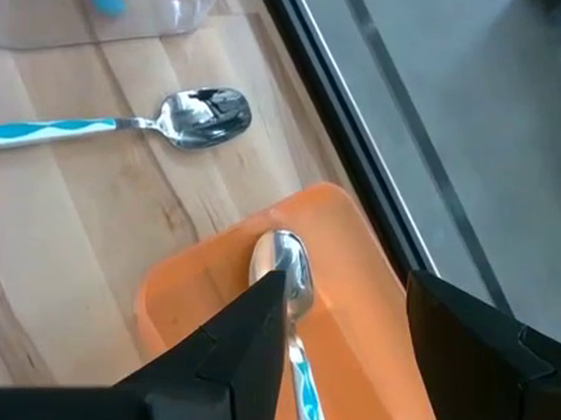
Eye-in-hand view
What's the distance to the spot at pixel (53, 313) from the camera position? Roughly is fine.
=> I'd estimate 23cm.
What distance separates the spot at pixel (338, 24) from the camera? Roughly is fine.
=> Estimated at 165cm.
Which is nearer to us in this shot, the spot at pixel (443, 42) or the spot at pixel (35, 366)?
=> The nearer one is the spot at pixel (35, 366).
